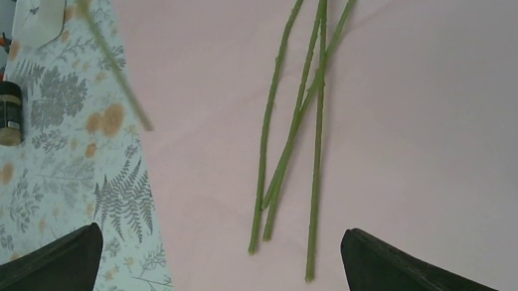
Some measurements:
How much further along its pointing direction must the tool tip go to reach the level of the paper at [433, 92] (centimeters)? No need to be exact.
16cm
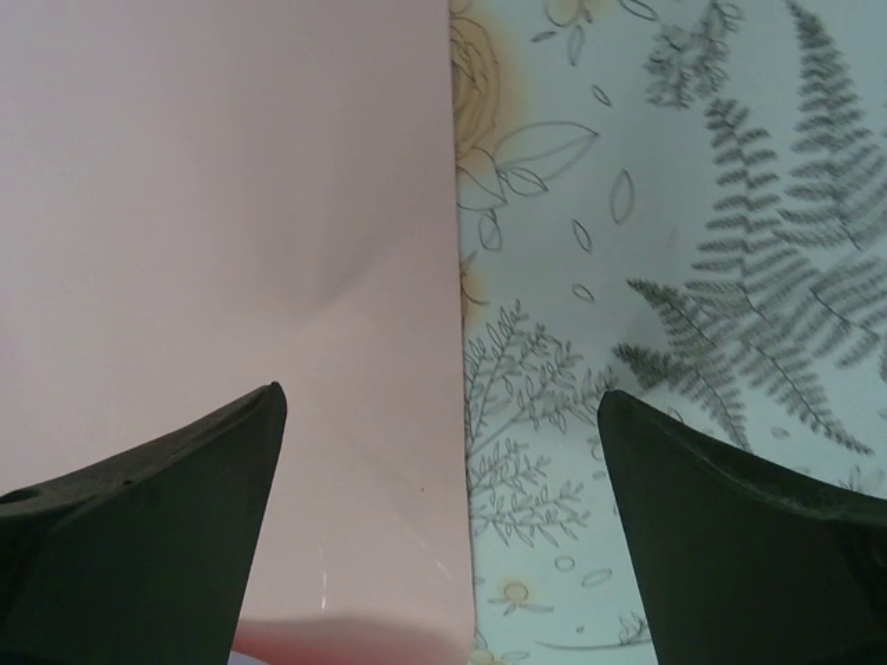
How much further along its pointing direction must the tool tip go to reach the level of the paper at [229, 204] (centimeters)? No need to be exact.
5cm
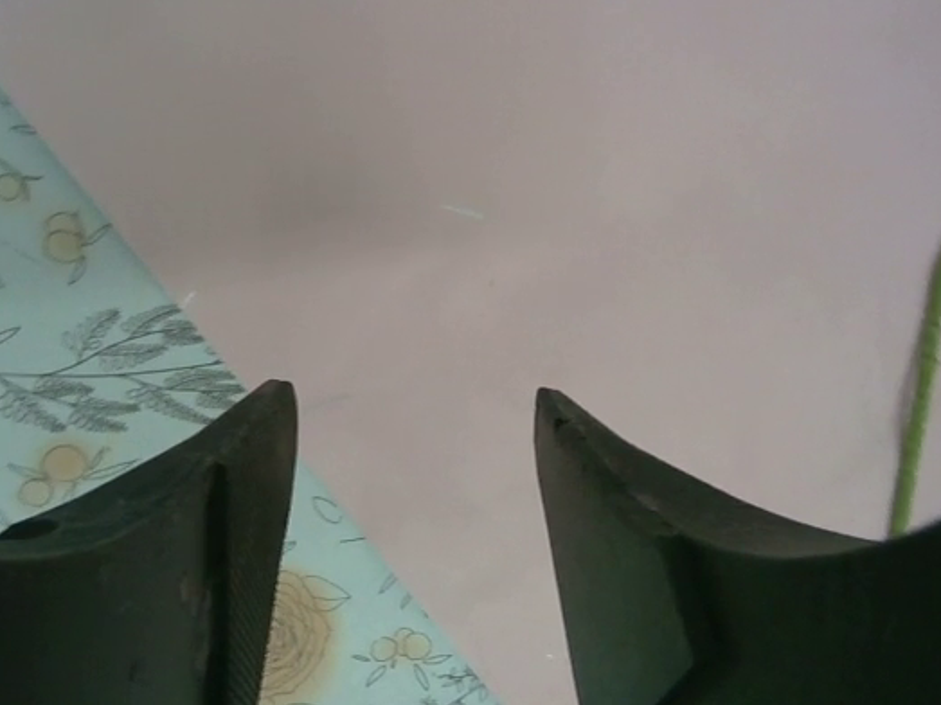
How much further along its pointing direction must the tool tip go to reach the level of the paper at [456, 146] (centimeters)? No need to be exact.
9cm
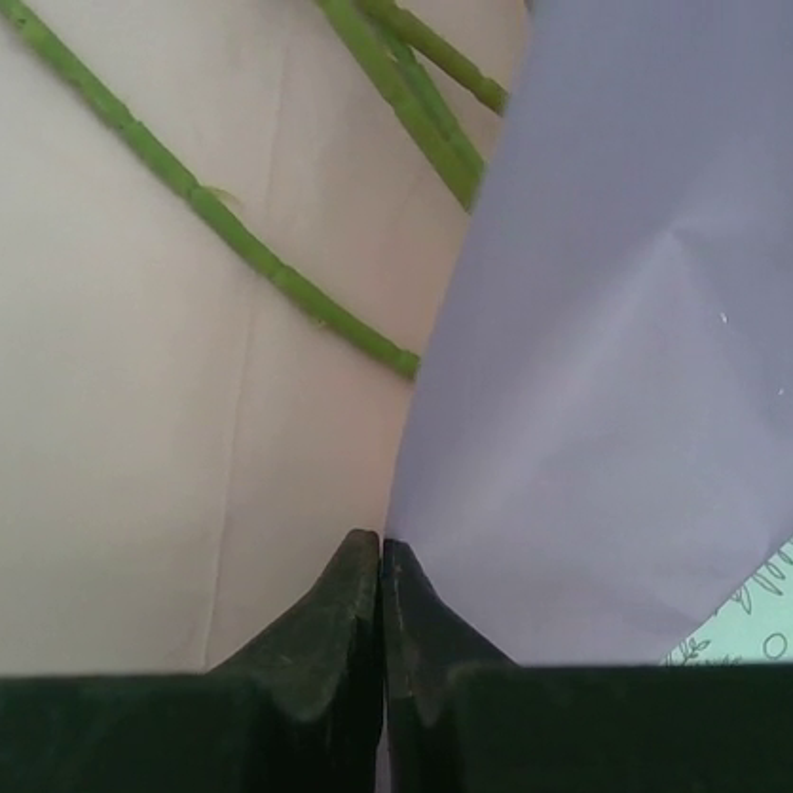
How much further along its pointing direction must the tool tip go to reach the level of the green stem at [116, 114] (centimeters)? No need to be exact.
6cm
